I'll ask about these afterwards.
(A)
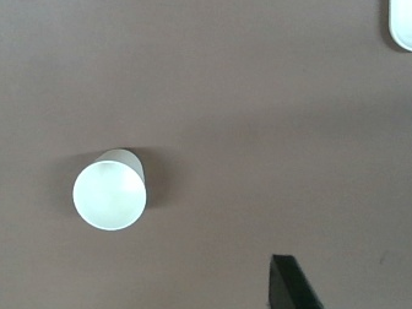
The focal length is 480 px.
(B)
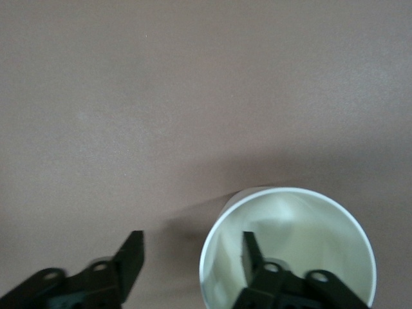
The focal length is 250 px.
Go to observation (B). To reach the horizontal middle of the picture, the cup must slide left.
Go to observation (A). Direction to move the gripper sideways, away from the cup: right.
